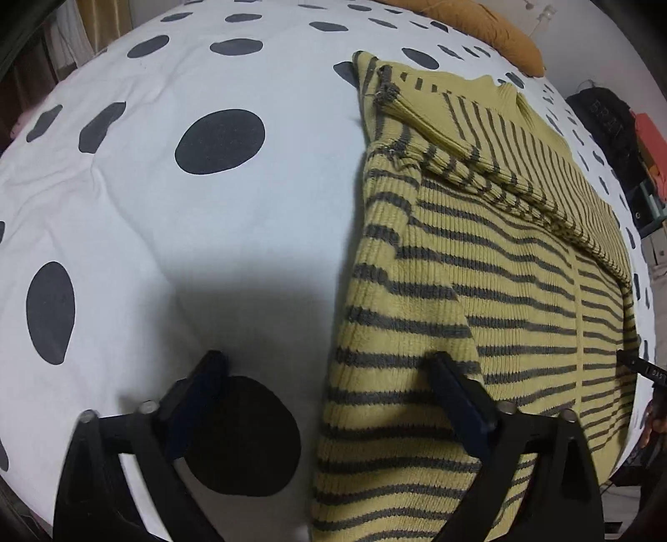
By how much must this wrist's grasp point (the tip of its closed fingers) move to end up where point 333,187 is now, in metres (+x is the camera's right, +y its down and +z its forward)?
(0.003, -0.087, 0.011)

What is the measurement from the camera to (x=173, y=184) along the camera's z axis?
4.81 inches

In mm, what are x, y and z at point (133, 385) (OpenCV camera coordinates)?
(-92, 50, 88)

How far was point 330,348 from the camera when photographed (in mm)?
115

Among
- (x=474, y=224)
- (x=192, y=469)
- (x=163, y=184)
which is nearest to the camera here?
(x=192, y=469)

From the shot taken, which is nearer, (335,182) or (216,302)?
(216,302)

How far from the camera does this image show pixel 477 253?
136 millimetres

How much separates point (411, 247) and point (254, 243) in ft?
0.251

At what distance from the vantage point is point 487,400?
7.0cm

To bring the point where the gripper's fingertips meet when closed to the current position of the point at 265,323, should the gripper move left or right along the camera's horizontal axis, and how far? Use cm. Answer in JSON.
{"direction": "left", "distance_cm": 2.8}

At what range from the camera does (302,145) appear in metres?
0.148

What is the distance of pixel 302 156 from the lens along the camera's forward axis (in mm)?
145

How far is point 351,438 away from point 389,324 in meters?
0.052

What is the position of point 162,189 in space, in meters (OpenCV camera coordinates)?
(-0.095, -0.052, 0.120)

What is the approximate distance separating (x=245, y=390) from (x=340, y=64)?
28.5cm

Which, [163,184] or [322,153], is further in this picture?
[322,153]

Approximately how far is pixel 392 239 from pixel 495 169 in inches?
4.43

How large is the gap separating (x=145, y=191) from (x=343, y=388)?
0.493 ft

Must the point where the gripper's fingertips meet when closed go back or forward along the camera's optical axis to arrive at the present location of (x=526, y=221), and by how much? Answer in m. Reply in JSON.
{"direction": "forward", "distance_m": 0.031}

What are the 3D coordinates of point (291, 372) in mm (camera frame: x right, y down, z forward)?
(-16, 41, 108)

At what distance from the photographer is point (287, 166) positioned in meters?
0.140

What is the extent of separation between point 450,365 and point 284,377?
0.072 m

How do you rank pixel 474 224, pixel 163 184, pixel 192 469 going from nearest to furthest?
1. pixel 192 469
2. pixel 163 184
3. pixel 474 224

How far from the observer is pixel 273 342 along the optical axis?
0.362 ft

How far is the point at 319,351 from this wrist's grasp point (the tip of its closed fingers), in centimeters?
1.8

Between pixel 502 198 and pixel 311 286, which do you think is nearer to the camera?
pixel 311 286

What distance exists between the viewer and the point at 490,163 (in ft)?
0.467
